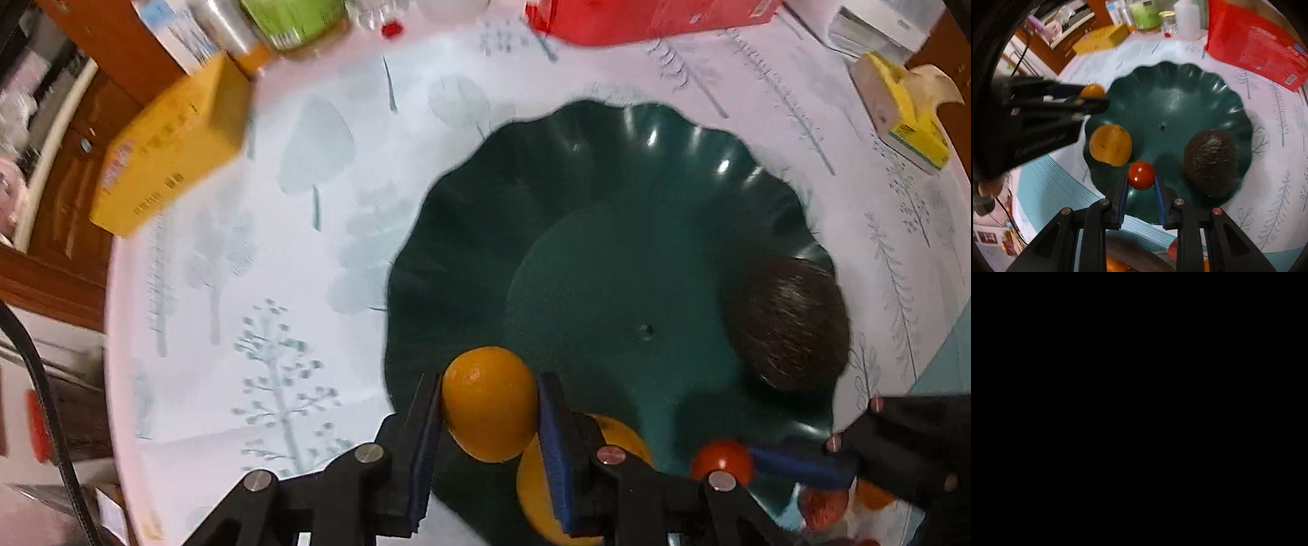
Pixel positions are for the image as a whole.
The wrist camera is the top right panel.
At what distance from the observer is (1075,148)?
213mm

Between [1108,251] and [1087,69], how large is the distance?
40.0cm

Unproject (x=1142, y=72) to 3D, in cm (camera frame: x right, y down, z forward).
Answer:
(0.4, -12.2, 19.3)

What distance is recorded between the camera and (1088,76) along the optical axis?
0.270 metres

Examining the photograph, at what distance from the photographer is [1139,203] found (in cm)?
14.5

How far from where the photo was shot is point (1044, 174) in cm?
22.3

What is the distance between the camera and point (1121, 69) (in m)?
0.244

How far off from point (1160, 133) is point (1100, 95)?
0.091 meters

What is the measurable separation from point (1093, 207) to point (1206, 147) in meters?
0.100

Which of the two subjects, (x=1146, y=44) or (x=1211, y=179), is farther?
(x=1146, y=44)

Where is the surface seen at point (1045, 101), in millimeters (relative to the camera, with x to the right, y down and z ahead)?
(-64, -29, 66)

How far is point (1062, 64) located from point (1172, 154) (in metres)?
1.200

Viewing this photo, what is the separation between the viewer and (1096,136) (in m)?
0.142

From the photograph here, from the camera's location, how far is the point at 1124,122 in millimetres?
192

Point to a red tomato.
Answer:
[1141, 175]

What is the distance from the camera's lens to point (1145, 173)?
107mm

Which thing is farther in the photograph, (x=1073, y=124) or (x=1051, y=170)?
(x=1051, y=170)

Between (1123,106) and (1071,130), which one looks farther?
(1123,106)
